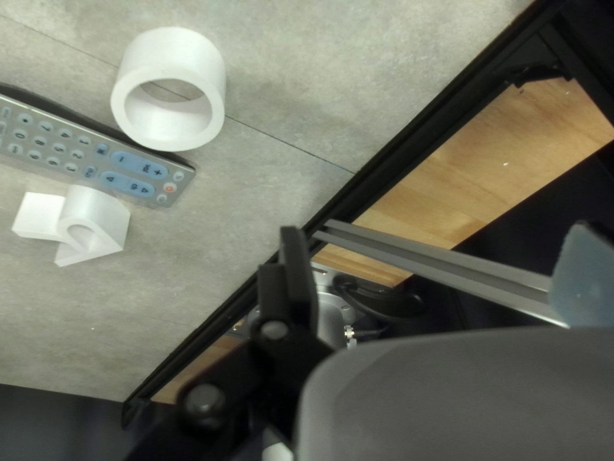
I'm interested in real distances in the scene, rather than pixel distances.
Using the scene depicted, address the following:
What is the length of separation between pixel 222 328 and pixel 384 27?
375 millimetres

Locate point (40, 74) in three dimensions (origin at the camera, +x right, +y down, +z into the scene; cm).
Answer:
(-17.0, -9.9, 28.0)

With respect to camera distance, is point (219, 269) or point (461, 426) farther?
point (219, 269)

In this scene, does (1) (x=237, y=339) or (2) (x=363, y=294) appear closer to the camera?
(2) (x=363, y=294)

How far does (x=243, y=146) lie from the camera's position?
13.47 inches

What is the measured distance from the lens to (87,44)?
26.8cm

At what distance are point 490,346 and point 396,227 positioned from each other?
0.355 m

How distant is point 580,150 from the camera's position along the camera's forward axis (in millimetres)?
379

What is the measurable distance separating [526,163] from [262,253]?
0.240 metres

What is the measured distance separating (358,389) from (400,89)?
0.895 feet

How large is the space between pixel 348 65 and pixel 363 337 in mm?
358

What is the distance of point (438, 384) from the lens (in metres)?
0.079

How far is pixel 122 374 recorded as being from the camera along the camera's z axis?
2.173ft

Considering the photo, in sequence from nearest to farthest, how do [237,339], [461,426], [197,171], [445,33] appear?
[461,426], [445,33], [197,171], [237,339]

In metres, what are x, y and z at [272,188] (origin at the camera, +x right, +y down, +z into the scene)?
(-0.029, -0.035, 0.380)

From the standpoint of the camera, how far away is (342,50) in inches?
11.41

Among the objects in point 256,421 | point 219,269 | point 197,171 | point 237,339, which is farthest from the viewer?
point 237,339

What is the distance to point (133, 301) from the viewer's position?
19.76 inches

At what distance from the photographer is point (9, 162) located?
0.331 meters

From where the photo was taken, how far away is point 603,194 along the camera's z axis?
14.51 inches

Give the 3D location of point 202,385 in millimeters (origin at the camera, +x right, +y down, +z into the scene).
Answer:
(-23, 34, 98)

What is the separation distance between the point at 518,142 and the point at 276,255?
0.227m
